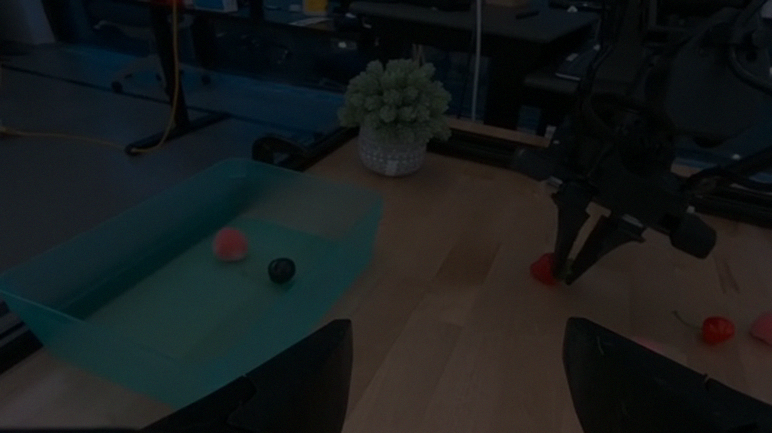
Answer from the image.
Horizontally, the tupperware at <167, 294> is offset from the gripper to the left.
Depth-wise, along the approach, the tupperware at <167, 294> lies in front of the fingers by 11.0 inches.
